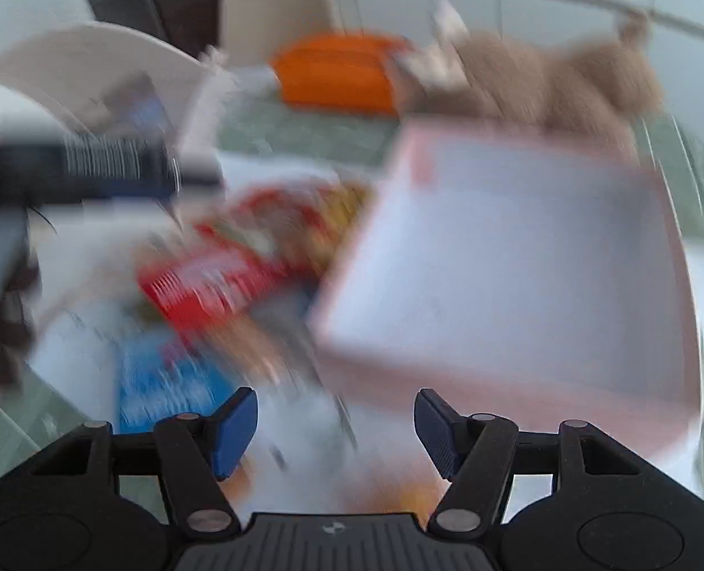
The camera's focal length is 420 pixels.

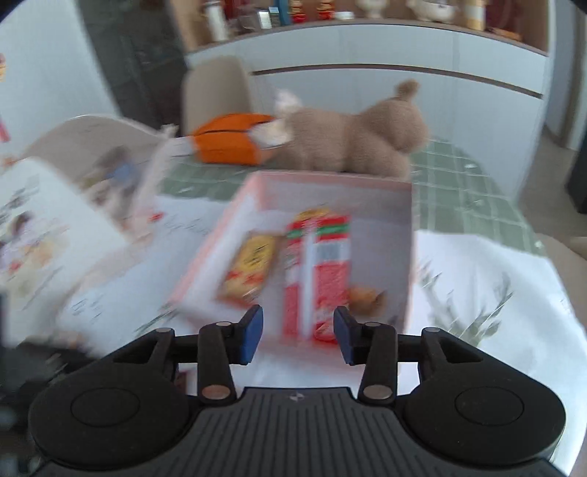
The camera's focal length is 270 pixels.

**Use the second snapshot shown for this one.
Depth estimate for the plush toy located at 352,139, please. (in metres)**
0.346 metres.

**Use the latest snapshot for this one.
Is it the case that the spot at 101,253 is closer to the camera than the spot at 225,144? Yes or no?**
Yes.

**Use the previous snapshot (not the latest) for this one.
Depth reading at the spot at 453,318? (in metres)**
0.260 metres.

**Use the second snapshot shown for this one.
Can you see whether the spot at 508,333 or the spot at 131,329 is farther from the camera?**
The spot at 131,329.

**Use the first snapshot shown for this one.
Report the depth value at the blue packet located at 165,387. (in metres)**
0.245 metres.

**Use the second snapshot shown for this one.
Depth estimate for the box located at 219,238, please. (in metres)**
0.288 metres.

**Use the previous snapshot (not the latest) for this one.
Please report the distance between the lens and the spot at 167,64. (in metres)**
0.516 metres.

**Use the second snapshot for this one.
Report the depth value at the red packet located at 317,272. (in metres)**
0.261 metres.

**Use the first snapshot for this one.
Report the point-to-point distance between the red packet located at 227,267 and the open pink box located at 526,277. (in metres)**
0.198 metres.

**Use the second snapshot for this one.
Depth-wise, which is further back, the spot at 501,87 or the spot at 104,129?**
The spot at 501,87.

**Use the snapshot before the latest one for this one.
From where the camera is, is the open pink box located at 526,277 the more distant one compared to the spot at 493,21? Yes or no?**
No.

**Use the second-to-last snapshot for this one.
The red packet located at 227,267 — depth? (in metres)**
0.263 metres.

